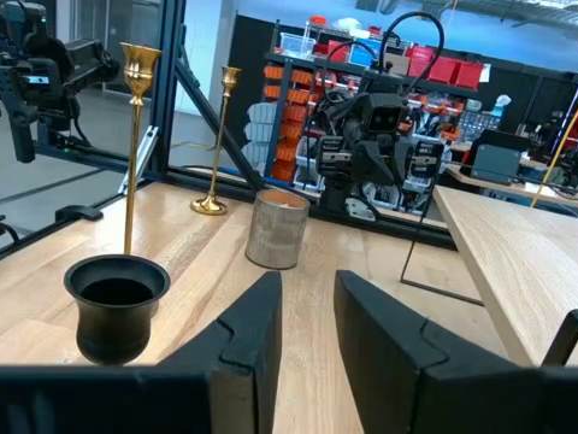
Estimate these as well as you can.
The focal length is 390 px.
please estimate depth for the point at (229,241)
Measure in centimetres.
58.2 cm
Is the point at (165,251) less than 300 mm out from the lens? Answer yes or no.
no
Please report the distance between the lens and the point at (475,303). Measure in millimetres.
559 mm
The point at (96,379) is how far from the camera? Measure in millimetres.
34 mm
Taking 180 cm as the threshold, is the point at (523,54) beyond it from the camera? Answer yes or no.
yes
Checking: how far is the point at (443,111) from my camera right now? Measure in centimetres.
227.9 cm
